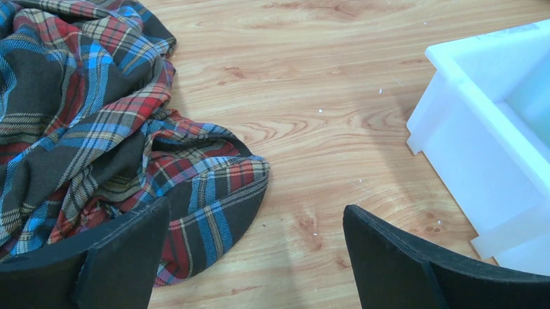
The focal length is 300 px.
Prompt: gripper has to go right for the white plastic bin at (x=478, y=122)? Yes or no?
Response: yes

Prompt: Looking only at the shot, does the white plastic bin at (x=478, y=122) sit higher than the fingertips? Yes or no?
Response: yes

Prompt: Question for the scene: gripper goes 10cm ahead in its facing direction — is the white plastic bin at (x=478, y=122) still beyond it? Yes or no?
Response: no

